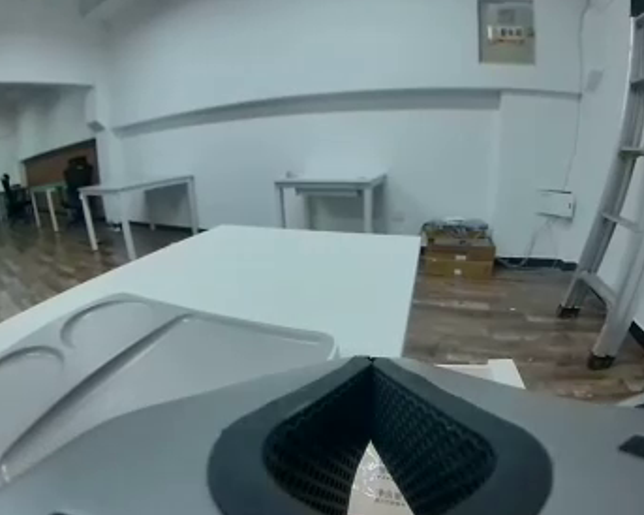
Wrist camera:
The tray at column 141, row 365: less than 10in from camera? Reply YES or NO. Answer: YES
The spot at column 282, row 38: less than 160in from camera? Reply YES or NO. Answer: YES
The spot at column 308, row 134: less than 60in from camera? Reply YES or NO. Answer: NO
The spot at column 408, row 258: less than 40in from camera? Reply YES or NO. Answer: YES
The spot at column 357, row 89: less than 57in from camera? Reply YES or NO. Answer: NO
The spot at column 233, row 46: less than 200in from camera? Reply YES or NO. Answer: YES
